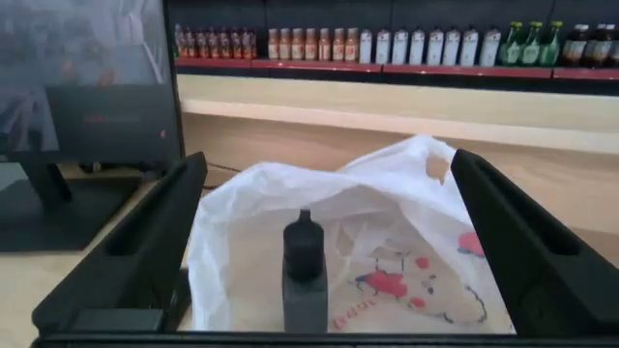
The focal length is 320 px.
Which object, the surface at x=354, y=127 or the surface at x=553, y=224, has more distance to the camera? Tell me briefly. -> That would be the surface at x=354, y=127.
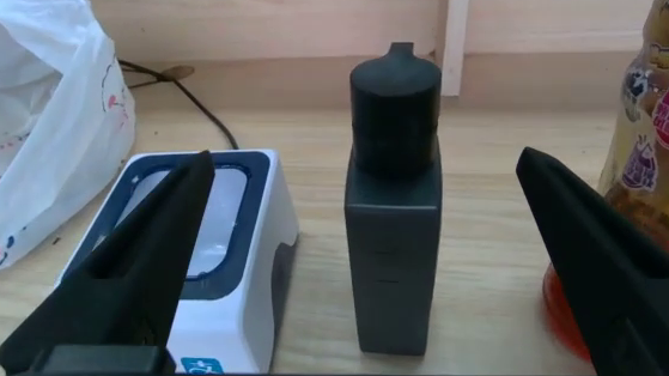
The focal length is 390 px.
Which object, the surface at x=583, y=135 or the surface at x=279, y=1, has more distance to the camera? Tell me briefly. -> That would be the surface at x=279, y=1.
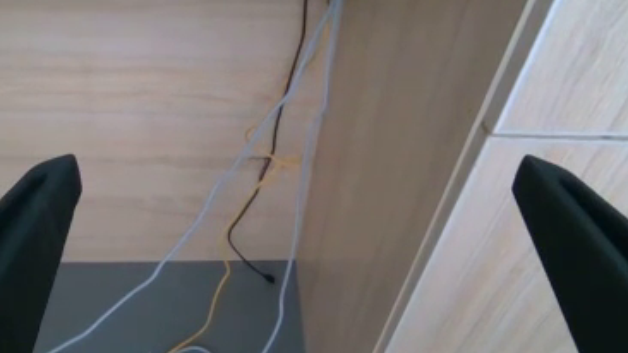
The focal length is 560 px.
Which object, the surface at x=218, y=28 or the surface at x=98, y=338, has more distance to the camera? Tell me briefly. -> That would be the surface at x=98, y=338.
